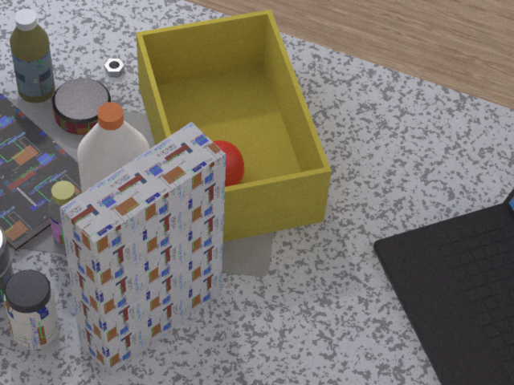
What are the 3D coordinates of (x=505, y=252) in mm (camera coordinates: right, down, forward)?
(343, 82, 1764)

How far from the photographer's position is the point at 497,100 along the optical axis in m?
2.968

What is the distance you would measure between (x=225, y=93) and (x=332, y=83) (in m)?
0.166

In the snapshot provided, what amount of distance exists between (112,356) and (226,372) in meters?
0.151

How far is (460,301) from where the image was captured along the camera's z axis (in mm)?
1715

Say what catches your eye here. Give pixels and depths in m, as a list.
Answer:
- can [79,104]: 1.852 m
- book [29,175]: 1.794 m

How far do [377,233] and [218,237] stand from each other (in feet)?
0.954

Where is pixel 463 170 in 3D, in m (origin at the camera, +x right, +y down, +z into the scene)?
(0.300, -0.032, 1.858)

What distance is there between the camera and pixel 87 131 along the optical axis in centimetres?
185.4

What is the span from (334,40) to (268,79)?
1.151 m

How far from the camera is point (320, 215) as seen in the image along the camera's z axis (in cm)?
177.7

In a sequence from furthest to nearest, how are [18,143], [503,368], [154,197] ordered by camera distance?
[18,143]
[503,368]
[154,197]

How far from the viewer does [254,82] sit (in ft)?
6.339

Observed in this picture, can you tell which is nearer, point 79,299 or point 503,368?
point 79,299

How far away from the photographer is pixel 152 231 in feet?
4.799

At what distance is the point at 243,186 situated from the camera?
1.675 metres

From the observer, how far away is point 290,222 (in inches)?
69.76
